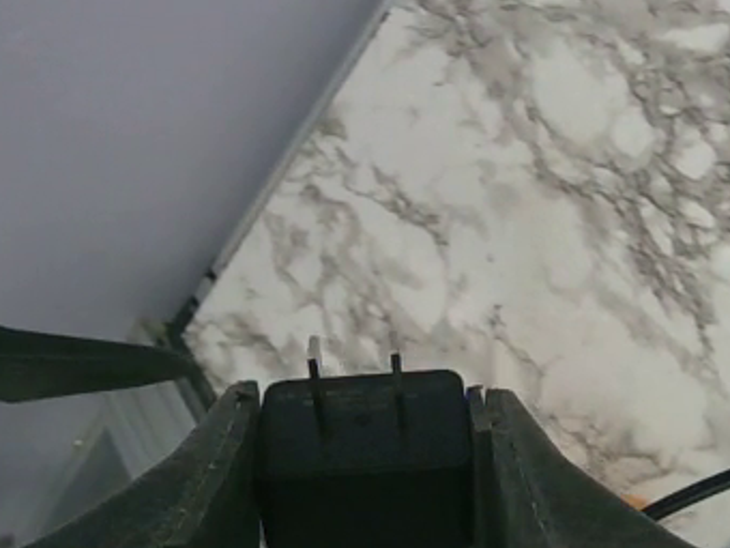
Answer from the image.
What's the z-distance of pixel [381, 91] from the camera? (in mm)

It's about 640 mm away.

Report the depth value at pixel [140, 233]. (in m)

I'd estimate 0.734 m.

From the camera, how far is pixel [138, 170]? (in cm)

69.8 cm, roughly.

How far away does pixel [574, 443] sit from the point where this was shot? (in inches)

It's roughly 18.2 in from the lens.

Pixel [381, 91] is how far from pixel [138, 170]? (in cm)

Estimated: 21.1 cm.

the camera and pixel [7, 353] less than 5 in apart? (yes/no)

no

